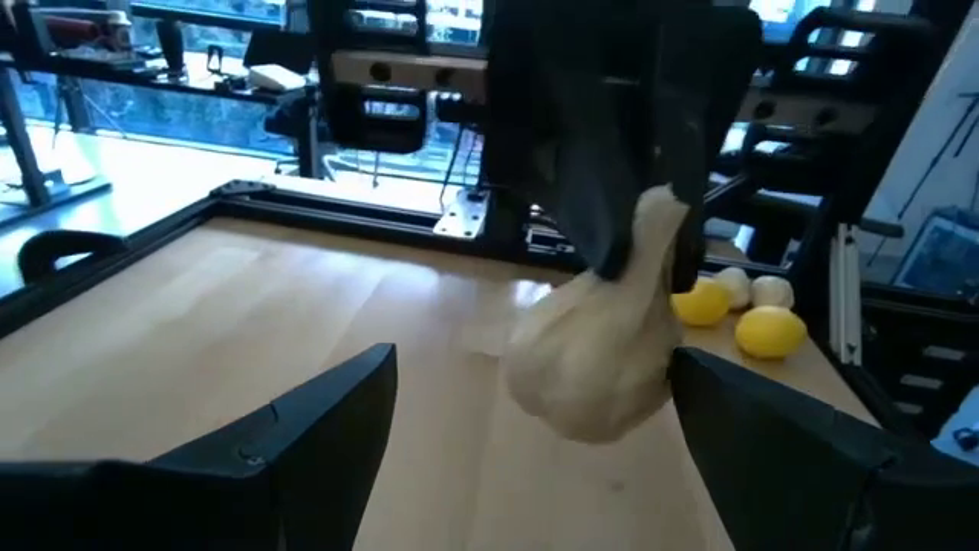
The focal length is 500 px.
Operator: Does the yellow lemon near (770, 331) appear on the left or right relative to the tool tip?
Options: left | right
Robot: right
Operator: How far to go forward till I'm level with the yellow lemon near (770, 331)?
Options: 32.7cm | 15.7cm
Robot: 32.7cm
